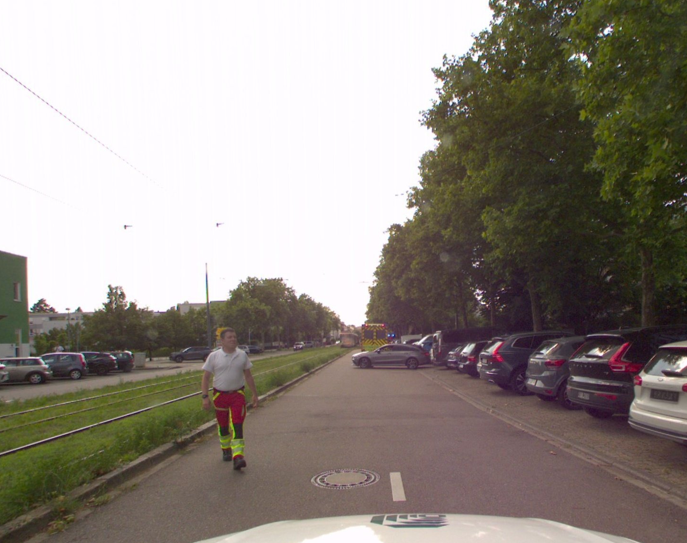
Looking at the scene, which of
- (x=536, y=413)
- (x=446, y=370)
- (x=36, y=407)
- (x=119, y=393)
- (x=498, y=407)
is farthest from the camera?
(x=446, y=370)

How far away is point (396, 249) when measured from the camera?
97.2 ft

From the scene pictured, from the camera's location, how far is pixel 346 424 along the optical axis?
840 centimetres

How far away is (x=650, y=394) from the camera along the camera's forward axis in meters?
5.02

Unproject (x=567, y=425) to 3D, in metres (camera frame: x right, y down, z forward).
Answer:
(3.89, 2.60, 7.28)

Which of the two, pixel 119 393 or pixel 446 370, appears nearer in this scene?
pixel 119 393

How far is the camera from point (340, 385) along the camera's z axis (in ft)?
52.8

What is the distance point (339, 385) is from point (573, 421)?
9.58m

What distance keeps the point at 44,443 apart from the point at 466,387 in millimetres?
11003

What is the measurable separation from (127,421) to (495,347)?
8797 mm

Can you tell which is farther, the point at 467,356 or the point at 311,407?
the point at 467,356

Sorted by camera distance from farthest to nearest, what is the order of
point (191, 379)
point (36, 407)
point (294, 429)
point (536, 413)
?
1. point (191, 379)
2. point (36, 407)
3. point (536, 413)
4. point (294, 429)

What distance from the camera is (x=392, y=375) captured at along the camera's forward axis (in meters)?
20.3

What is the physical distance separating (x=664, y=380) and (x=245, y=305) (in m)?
62.4

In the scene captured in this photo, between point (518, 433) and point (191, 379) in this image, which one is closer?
point (518, 433)

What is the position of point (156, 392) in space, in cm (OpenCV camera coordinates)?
(-592, 391, 1540)

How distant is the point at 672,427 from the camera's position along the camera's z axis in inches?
176

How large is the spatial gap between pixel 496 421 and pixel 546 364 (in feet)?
6.35

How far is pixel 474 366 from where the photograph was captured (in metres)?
16.7

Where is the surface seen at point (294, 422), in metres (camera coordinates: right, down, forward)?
(-0.91, 2.88, 8.79)

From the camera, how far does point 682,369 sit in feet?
15.2

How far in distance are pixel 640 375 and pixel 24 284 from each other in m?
48.0

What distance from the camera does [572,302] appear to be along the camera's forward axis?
29863 millimetres
